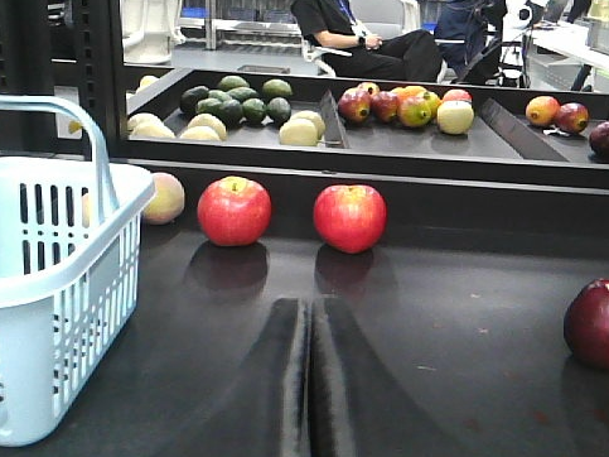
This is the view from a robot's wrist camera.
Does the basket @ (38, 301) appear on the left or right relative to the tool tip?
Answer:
left
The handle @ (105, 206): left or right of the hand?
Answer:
left
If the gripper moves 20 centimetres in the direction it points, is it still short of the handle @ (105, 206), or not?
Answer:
yes
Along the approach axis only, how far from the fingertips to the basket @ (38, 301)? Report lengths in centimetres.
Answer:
27.6 centimetres
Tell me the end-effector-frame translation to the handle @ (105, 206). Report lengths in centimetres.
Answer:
left: 16.8 centimetres / down: 13.4 centimetres / forward: 38.9 centimetres
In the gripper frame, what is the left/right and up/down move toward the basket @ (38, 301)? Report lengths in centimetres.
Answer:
left: 18.3 centimetres / down: 15.8 centimetres
